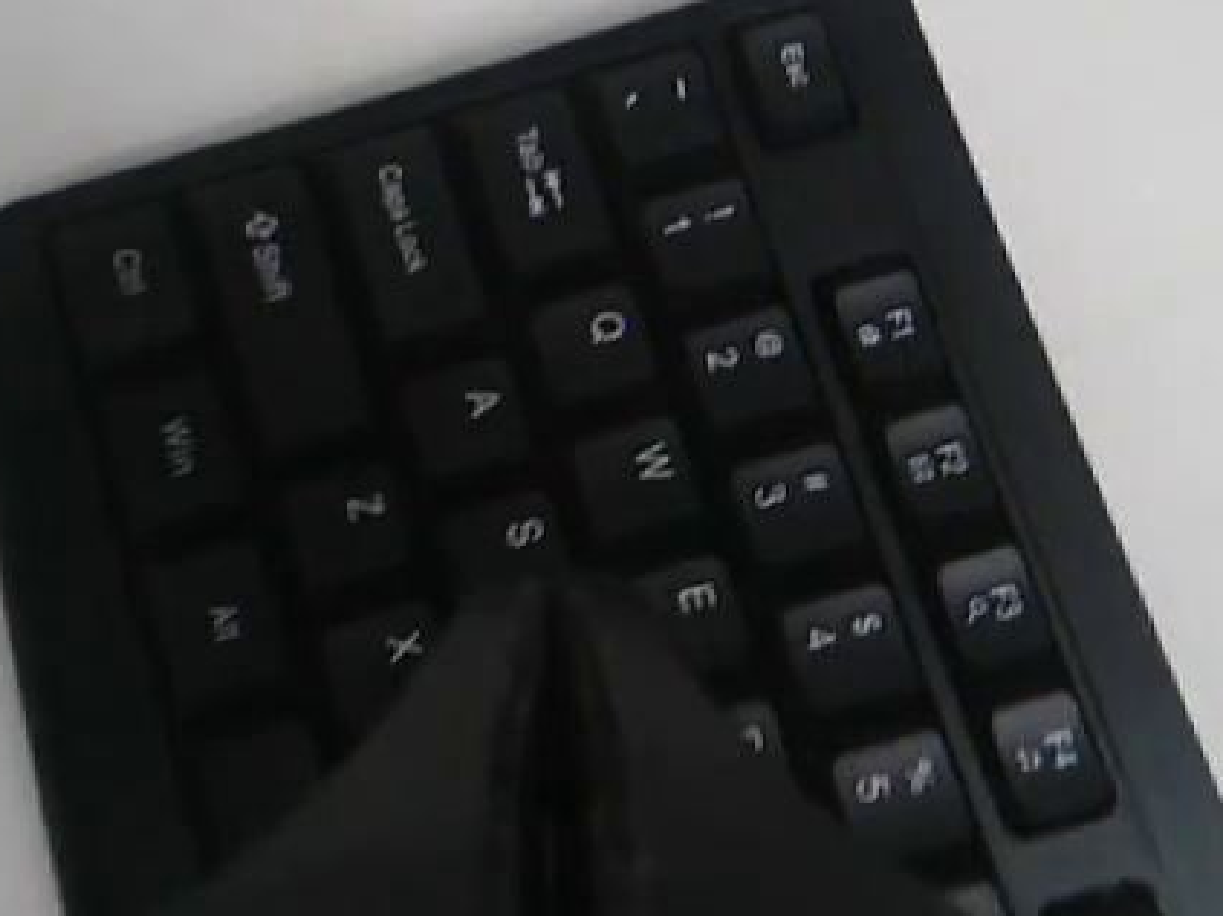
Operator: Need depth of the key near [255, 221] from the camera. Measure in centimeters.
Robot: About 19.3 cm.
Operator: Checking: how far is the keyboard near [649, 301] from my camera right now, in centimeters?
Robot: About 18.9 cm.
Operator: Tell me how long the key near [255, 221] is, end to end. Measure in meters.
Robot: About 0.038 m.
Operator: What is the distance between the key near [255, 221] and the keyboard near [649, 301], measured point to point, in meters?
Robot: About 0.054 m.
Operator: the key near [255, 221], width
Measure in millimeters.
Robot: About 15 mm.
